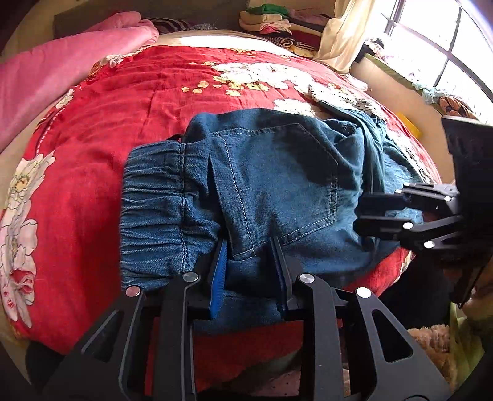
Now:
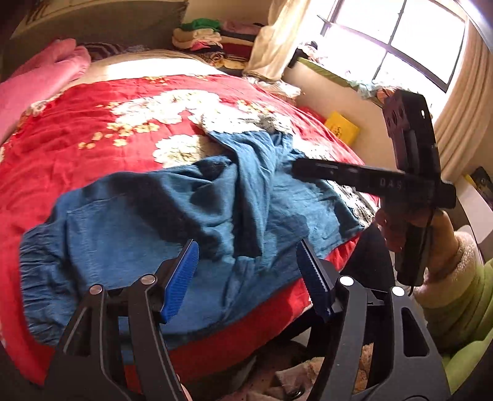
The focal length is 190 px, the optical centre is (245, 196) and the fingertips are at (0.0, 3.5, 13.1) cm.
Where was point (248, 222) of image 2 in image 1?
[374, 181]
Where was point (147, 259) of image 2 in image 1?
[298, 200]
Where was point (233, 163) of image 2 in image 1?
[359, 127]
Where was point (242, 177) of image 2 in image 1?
[368, 140]
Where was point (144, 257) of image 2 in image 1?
[296, 197]
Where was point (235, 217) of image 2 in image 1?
[364, 174]
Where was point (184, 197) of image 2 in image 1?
[332, 144]
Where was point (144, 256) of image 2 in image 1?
[296, 196]
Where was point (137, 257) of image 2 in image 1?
[290, 197]
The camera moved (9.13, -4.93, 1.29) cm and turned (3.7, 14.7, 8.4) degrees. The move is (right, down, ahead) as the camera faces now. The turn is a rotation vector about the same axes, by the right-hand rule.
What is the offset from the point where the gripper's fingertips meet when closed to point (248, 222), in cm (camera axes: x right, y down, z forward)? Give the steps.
In image 1: (374, 181)
Lens distortion: too large to triangulate
Depth ≈ 19.7 cm
Right of the camera = (x - centre x) · depth / focal length = (248 - 245) · 19.7 / 190 = 0.3 cm
Down from the camera = (y - centre y) · depth / focal length = (222 - 196) · 19.7 / 190 = 2.7 cm
Offset = (right, down, depth) - fingertips = (0.3, 2.7, 19.7) - (0.0, 3.5, 13.1) = (0.3, -0.8, 6.6) cm
If I closed now, would that point be between the fingertips? no
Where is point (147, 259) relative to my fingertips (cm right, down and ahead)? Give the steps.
In image 1: (298, 200)
Lens distortion: too large to triangulate
Depth ≈ 14.1 cm
Right of the camera ≈ -8.5 cm
Down from the camera ≈ 5.4 cm
Offset = (right, down, depth) - fingertips = (-8.5, 5.4, 14.1) - (0.0, 3.5, 13.1) = (-8.5, 1.9, 1.0) cm
If I closed now, would that point be between the fingertips? no
